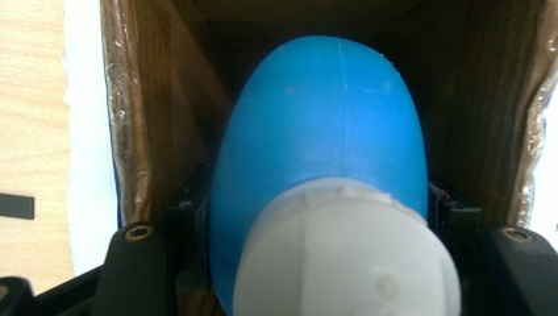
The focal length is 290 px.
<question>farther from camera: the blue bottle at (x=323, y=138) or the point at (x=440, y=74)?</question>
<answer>The point at (x=440, y=74).</answer>
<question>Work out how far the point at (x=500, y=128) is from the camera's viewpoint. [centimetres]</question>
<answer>7.5 centimetres.</answer>
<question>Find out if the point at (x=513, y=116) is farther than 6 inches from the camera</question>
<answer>No.</answer>
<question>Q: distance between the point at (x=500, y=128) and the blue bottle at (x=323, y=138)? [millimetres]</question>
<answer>48 millimetres.</answer>
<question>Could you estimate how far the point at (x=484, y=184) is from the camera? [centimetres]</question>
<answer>7.0 centimetres.</answer>
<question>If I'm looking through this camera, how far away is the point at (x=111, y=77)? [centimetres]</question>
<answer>6.5 centimetres.</answer>
